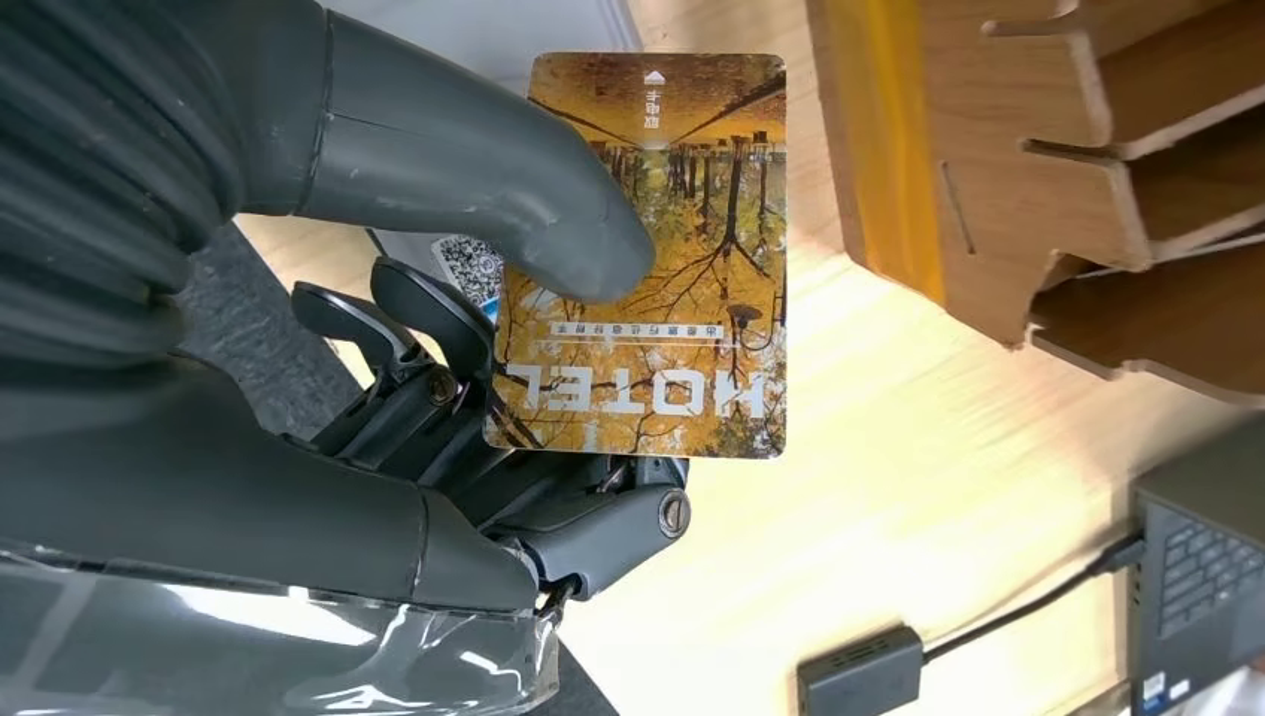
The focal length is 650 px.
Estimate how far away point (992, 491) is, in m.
0.339
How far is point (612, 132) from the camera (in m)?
0.129
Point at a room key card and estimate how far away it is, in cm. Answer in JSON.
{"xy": [648, 373], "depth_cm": 12.2}
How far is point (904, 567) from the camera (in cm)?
34.5
